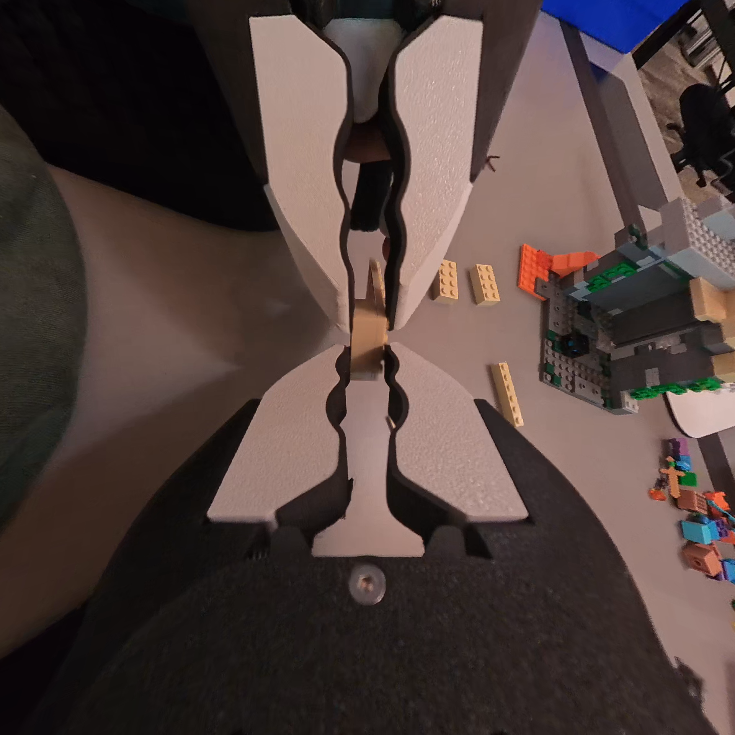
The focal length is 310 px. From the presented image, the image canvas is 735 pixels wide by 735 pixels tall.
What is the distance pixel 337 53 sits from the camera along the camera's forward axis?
3.48 inches

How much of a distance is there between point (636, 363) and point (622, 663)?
12.16 inches

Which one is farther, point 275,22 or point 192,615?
point 275,22

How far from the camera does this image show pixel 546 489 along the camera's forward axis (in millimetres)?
69

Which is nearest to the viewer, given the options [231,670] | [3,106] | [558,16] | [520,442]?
[231,670]

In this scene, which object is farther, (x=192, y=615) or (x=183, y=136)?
(x=183, y=136)

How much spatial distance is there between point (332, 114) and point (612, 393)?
317mm

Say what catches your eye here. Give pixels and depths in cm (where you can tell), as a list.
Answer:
- small tan brick (367, 338): 12.5 cm
- plate (376, 283)

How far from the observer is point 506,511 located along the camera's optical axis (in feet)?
0.21

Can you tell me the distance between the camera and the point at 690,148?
1594 millimetres

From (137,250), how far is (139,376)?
70 mm

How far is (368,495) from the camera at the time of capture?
7.15 inches

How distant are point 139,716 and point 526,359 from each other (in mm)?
279

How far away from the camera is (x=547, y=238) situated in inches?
12.39

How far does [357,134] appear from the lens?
0.461 feet

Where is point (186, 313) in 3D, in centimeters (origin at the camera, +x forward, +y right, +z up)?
(16.9, -9.9, 2.9)

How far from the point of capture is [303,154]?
3.75 inches

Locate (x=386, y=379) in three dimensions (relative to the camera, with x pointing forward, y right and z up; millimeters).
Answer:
(122, 7, -5)
